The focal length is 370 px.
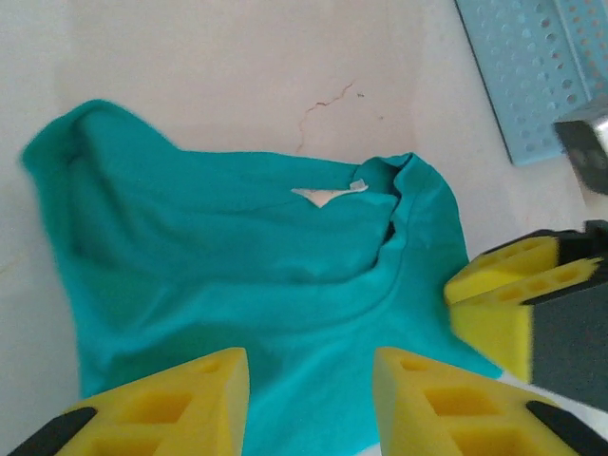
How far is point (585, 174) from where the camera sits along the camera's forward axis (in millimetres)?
183

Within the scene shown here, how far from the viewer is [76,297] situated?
0.13m

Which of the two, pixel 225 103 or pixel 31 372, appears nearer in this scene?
pixel 31 372

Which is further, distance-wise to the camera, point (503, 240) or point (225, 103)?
point (503, 240)

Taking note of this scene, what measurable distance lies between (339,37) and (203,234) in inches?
7.68

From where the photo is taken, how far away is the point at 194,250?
5.90 inches

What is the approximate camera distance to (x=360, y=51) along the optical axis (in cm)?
28.2

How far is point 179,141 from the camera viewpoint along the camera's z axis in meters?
0.18

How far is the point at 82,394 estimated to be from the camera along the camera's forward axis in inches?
5.26

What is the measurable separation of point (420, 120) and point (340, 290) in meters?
0.20

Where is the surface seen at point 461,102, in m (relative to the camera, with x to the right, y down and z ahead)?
(0.153, -0.122, 0.362)

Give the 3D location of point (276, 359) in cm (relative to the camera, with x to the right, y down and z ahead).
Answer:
(-1.1, 5.2, 14.6)

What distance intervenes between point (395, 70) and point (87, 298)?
277mm

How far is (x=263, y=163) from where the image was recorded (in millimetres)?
186

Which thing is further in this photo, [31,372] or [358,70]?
[358,70]

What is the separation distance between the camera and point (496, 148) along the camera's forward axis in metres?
0.39

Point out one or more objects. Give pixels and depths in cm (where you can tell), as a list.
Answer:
- basket [532, 66]: 36.0 cm
- white neck label [328, 195]

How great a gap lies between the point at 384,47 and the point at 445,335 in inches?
9.02
